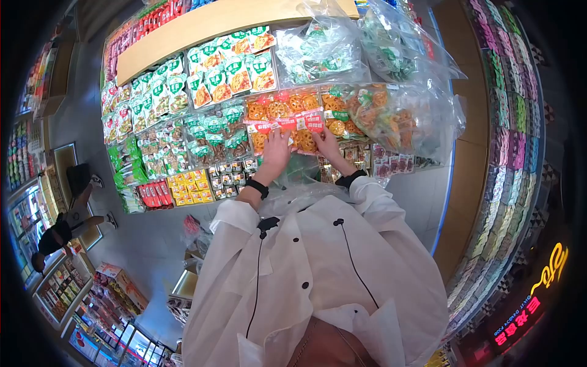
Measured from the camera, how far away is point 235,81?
1.423 feet

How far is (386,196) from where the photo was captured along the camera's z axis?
436 millimetres

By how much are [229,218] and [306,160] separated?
53.2 cm

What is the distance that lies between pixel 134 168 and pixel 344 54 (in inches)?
40.35

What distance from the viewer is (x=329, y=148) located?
1.754ft

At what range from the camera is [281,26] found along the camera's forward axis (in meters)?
0.437

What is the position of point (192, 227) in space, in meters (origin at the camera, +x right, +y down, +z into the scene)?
(-1.007, 0.451, 1.686)

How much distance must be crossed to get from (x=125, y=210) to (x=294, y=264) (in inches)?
54.52

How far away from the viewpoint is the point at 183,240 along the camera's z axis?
1.640 m

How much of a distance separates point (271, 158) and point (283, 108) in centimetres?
18.6

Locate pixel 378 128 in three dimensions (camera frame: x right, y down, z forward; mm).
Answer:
(278, -174, 536)

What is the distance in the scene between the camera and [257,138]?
636 mm

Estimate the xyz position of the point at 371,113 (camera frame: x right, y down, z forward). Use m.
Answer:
(0.258, -0.224, 0.531)

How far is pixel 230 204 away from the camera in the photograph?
0.394 metres

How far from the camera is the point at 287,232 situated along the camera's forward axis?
38.4 cm

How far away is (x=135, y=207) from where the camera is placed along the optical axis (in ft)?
2.958

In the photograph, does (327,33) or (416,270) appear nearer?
(416,270)

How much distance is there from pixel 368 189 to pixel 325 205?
118 millimetres

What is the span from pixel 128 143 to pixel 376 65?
42.41 inches
